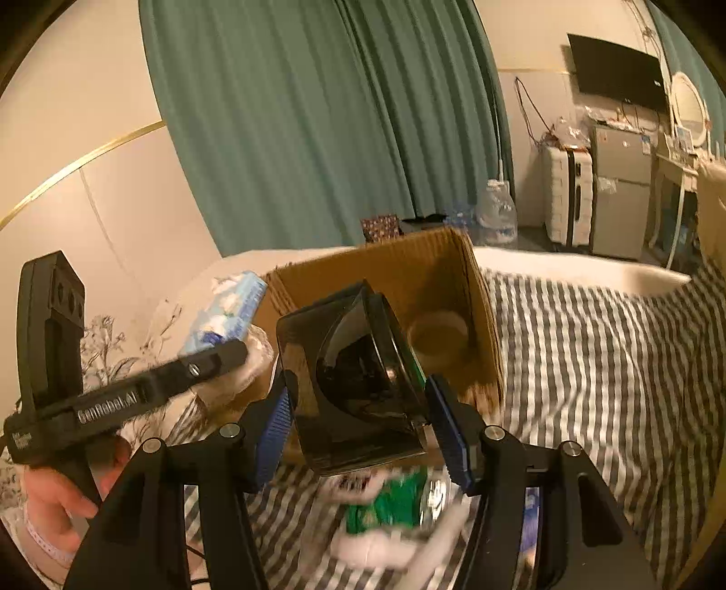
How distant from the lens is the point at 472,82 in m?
1.361

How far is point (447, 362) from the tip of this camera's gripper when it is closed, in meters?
0.233

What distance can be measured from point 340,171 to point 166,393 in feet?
5.116

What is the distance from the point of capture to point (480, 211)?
4.863ft

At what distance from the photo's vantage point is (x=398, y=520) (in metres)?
0.190

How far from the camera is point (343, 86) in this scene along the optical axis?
1.451 metres

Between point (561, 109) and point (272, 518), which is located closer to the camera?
point (272, 518)

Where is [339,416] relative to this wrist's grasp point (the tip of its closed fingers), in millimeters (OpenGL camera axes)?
(-10, -6, 31)

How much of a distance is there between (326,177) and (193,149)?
744 mm

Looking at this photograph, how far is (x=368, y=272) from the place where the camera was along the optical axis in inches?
14.49

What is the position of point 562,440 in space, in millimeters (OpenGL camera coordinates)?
(209, -143, -210)

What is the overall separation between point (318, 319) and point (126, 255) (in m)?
0.838

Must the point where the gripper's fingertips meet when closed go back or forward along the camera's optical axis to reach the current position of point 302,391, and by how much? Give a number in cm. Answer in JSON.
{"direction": "back", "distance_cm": 2.2}

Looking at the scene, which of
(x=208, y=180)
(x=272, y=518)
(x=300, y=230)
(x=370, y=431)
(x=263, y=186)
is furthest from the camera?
(x=300, y=230)

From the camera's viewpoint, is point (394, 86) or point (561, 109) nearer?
point (561, 109)

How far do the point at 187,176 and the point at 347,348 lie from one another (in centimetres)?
99.9

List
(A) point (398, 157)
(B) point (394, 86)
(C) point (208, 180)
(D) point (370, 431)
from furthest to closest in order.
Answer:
(A) point (398, 157) > (B) point (394, 86) > (C) point (208, 180) > (D) point (370, 431)

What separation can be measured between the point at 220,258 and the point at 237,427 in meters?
0.985

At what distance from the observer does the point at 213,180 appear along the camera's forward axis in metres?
0.871

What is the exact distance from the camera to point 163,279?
727mm

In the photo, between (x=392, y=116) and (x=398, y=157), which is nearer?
(x=392, y=116)

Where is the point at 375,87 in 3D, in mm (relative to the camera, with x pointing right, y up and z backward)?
(101, 1624, -1649)

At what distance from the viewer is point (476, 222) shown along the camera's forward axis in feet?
5.106

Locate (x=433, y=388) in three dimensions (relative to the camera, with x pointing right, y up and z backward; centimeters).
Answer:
(2.6, -3.1, -9.8)

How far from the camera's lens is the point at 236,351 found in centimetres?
15.6

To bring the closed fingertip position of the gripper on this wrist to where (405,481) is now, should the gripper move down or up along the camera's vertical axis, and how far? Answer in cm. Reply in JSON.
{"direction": "down", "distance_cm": 14.1}

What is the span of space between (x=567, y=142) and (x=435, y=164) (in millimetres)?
1067
